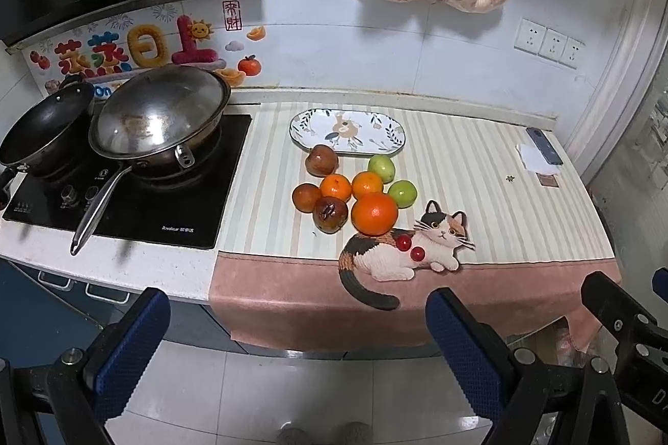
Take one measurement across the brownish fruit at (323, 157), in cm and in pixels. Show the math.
Physical size ≈ 6.7 cm
Edges: (313, 175), (330, 147)
Size in pixels = √((330 - 313)² + (175 - 147)²) = 33 px
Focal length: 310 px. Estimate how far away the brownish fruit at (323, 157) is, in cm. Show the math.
Distance from the camera = focal length × physical size / size in pixels = 310 × 6.7 / 33 = 62.9 cm
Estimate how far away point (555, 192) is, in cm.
61.8
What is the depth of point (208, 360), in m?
1.117
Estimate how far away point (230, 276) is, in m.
0.523
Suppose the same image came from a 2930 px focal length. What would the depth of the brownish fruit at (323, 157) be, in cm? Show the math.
Distance from the camera = focal length × physical size / size in pixels = 2930 × 6.7 / 33 = 594.9 cm
